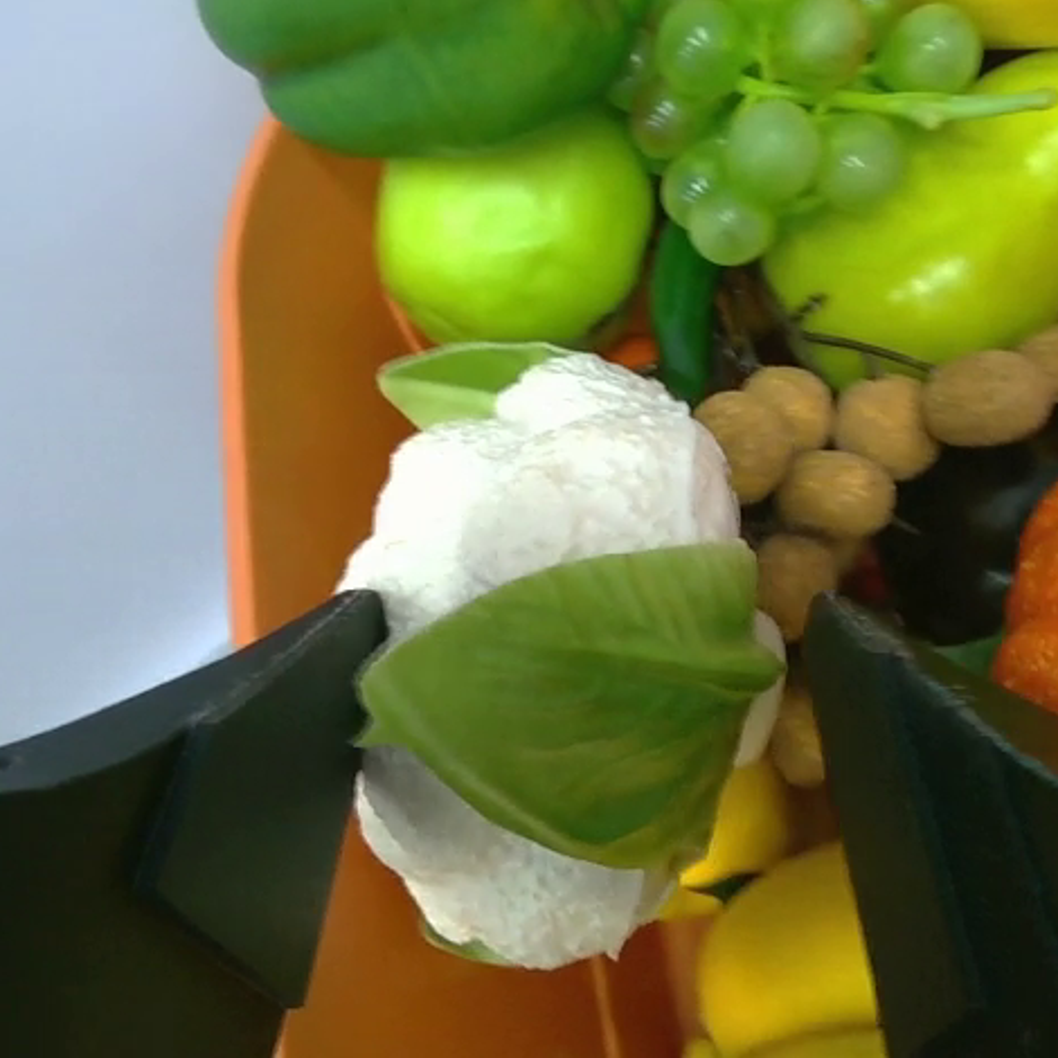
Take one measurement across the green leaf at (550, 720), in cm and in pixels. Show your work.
True size: about 3.8 cm
Edges: (505, 826), (621, 555)
Apparent size = sqrt((621 - 505)^2 + (826 - 555)^2) = 295 px
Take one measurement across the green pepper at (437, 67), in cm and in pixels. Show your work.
True size: about 7.9 cm
Edges: (246, 67), (620, 67)
Apparent size = 620 - 246 = 374 px
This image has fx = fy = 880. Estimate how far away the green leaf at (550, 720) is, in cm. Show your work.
Distance = focal length * true size / apparent size = 880 * 3.8 / 295 = 11.3 cm
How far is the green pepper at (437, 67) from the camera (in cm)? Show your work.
Distance = focal length * true size / apparent size = 880 * 7.9 / 374 = 18.6 cm
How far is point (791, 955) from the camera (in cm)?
17.4
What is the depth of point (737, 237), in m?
0.179
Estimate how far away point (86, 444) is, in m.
0.307
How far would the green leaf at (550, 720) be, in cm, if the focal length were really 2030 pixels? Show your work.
Distance = focal length * true size / apparent size = 2030 * 3.8 / 295 = 26.1 cm
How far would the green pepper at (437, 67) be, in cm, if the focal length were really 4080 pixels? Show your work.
Distance = focal length * true size / apparent size = 4080 * 7.9 / 374 = 86.2 cm
